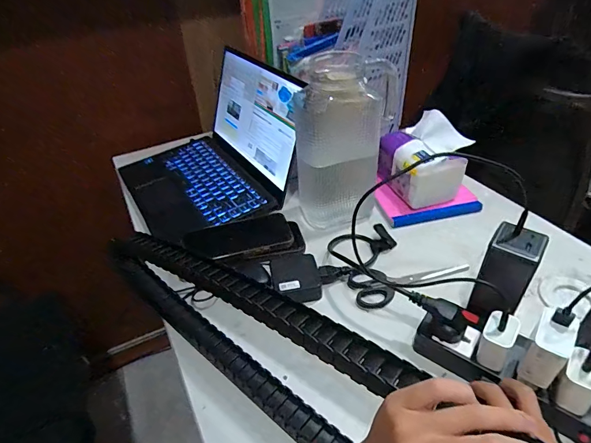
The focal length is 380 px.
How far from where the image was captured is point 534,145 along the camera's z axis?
3.126 feet

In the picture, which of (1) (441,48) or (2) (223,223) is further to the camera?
(1) (441,48)

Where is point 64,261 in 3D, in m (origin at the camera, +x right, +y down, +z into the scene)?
(-0.650, 0.111, 1.067)

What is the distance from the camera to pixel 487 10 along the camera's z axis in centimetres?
94.7

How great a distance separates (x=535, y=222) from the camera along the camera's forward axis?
630mm

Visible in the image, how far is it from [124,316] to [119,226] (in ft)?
1.03

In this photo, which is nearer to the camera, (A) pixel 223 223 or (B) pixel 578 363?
(B) pixel 578 363

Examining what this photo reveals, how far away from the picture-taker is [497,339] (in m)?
0.37

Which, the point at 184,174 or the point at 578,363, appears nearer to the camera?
the point at 578,363

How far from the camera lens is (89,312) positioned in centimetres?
120.9

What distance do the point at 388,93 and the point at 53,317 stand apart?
43.70 inches

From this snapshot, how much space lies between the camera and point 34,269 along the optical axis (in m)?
1.06

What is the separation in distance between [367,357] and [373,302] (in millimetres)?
97

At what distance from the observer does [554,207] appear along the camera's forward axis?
3.107 feet

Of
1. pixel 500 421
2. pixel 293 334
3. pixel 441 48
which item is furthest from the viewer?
pixel 441 48

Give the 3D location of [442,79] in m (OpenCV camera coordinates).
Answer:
(0.413, -0.397, 1.062)

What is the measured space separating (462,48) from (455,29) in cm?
5.1

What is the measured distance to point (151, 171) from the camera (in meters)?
0.80

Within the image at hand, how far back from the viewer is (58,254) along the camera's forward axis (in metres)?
1.04

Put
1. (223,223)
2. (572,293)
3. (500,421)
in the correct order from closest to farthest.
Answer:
(500,421), (572,293), (223,223)

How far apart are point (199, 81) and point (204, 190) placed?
14.07 inches

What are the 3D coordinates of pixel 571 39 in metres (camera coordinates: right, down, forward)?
(0.620, -0.409, 0.851)

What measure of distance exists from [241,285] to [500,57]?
88.9 cm
